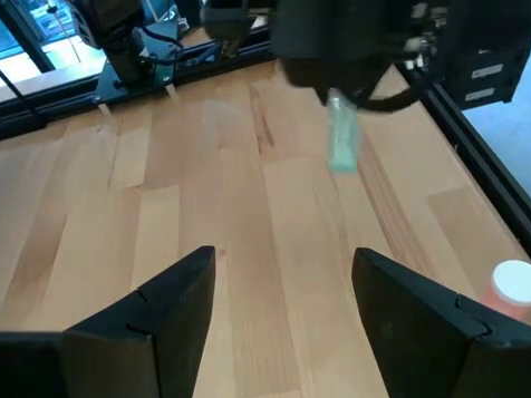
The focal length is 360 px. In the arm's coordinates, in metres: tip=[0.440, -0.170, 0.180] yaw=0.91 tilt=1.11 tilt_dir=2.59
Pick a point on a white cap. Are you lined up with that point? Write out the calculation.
White cap: at (521, 288)
Going straight down, the gripper lands: below the image
Error right in the image ≈ 0.120 m
Error up in the image ≈ 0.043 m
Image right, in the arm's axes = (cos(yaw), sin(yaw)) = (cos(0.91), sin(0.91)) = (0.614, 0.790)
Image up, in the arm's axes = (-sin(yaw), cos(yaw)) = (-0.790, 0.614)
Move = error right × image right + error up × image up = 0.120 × (0.614, 0.790) + 0.043 × (-0.790, 0.614) = (0.040, 0.121) m
New position = tip + move = (0.440, -0.170) + (0.040, 0.121) = (0.480, -0.049) m
Length of the move = √(0.040² + 0.121²) = 0.127 m
Lined up (within 0.02 m)? 0.127 ≥ 0.02, so no
